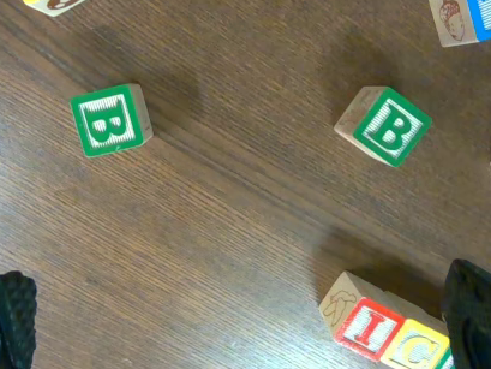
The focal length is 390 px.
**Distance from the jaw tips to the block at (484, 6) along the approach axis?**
12.6 centimetres

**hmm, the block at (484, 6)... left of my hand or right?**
right

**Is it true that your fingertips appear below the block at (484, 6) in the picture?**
yes

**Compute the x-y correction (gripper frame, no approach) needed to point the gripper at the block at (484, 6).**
right 12.4 centimetres, up 5.4 centimetres

